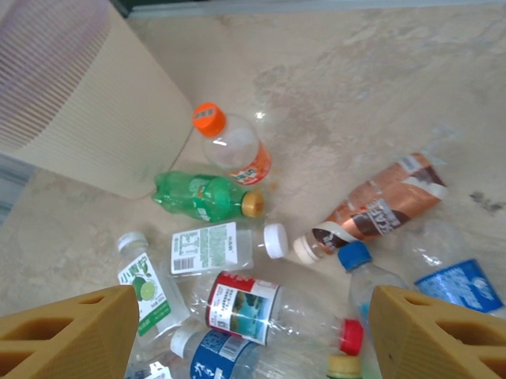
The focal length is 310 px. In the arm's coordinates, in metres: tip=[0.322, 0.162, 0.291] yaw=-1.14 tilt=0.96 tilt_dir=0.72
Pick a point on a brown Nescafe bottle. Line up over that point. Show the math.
Brown Nescafe bottle: at (408, 189)
Spot straight below the gripper: (349, 322)
Error right in the image ≈ 0.072 m
Error up in the image ≈ 0.116 m
Image right, in the arm's axes = (cos(yaw), sin(yaw)) = (cos(-1.14), sin(-1.14)) = (0.418, -0.909)
Image up, in the arm's axes = (-sin(yaw), cos(yaw)) = (0.909, 0.418)
Move = error right * image right + error up * image up = 0.072 * (0.418, -0.909) + 0.116 * (0.909, 0.418) = (0.136, -0.017) m
Target = tip + move = (0.322, 0.162) + (0.136, -0.017) = (0.458, 0.145) m
Length of the move = sqrt(0.136^2 + (-0.017)^2) = 0.137 m
Lined up before moving (within 0.02 m)? 0.137 >= 0.02, so no
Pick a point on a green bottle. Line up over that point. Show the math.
Green bottle: at (208, 197)
Spot straight below the gripper: (349, 322)
Error right in the image ≈ -0.150 m
Error up in the image ≈ 0.144 m
Image right, in the arm's axes = (cos(yaw), sin(yaw)) = (cos(-1.14), sin(-1.14)) = (0.418, -0.909)
Image up, in the arm's axes = (-sin(yaw), cos(yaw)) = (0.909, 0.418)
Move = error right * image right + error up * image up = -0.150 * (0.418, -0.909) + 0.144 * (0.909, 0.418) = (0.068, 0.197) m
Target = tip + move = (0.322, 0.162) + (0.068, 0.197) = (0.390, 0.359) m
Length of the move = sqrt(0.068^2 + 0.197^2) = 0.208 m
Lined up before moving (within 0.02 m)? 0.208 >= 0.02, so no
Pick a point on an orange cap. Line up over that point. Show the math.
Orange cap: at (209, 120)
Spot straight below the gripper: (349, 322)
Error right in the image ≈ -0.093 m
Error up in the image ≈ 0.174 m
Image right, in the arm's axes = (cos(yaw), sin(yaw)) = (cos(-1.14), sin(-1.14)) = (0.418, -0.909)
Image up, in the arm's axes = (-sin(yaw), cos(yaw)) = (0.909, 0.418)
Move = error right * image right + error up * image up = -0.093 * (0.418, -0.909) + 0.174 * (0.909, 0.418) = (0.119, 0.157) m
Target = tip + move = (0.322, 0.162) + (0.119, 0.157) = (0.441, 0.319) m
Length of the move = sqrt(0.119^2 + 0.157^2) = 0.197 m
Lined up before moving (within 0.02 m)? 0.197 >= 0.02, so no
